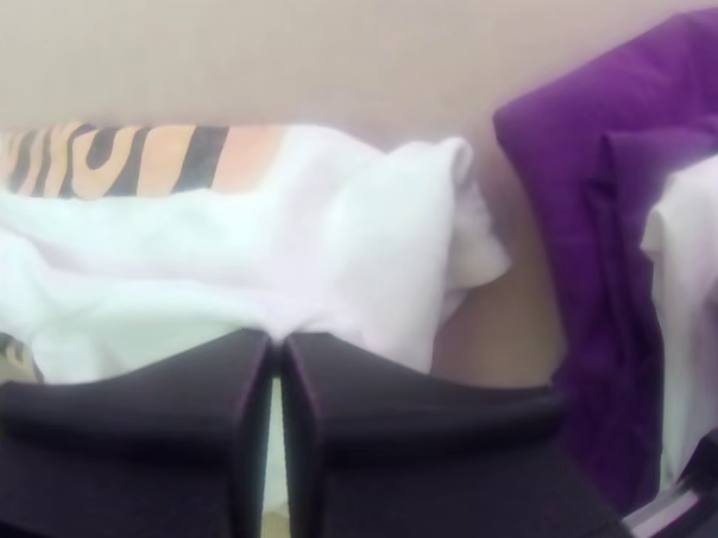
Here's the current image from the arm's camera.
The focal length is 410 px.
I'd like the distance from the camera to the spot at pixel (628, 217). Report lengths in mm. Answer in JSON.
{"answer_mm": 114}
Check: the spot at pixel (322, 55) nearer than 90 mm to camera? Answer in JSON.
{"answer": false}
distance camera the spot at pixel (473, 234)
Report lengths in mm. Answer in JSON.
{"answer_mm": 156}
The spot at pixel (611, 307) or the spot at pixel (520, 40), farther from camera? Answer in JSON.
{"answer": "spot at pixel (520, 40)"}
